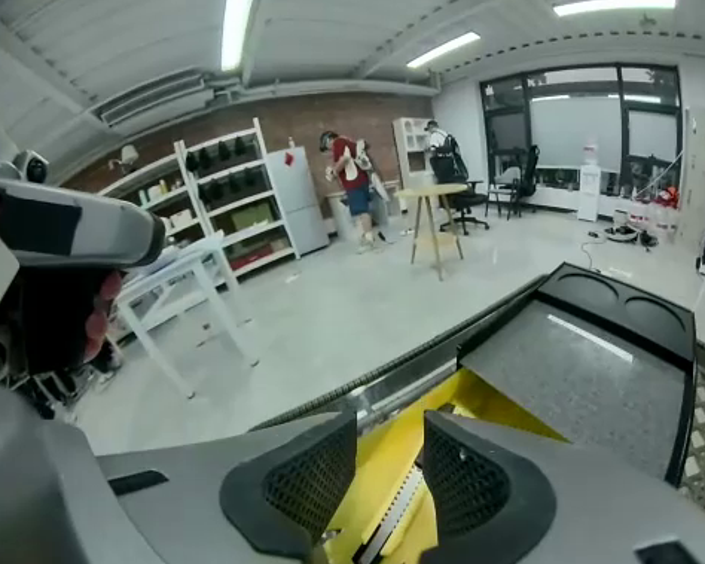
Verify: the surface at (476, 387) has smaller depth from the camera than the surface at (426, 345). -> yes
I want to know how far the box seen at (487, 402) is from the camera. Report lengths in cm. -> 19 cm
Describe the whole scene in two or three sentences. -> A gripper with two dark, textured jaws is in the foreground, in front of an open yellow container with a cutter-like tool with a segmented blade inside. Beyond it is a bright room with white shelves along a brick wall, a round wooden table and large windows. Two people are standing toward the back, one in a red top and blue shorts and the other wearing a black backpack.
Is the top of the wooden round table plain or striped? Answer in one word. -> Plain
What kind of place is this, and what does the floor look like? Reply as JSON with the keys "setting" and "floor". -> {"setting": "indoor workroom", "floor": "pale and shiny"}
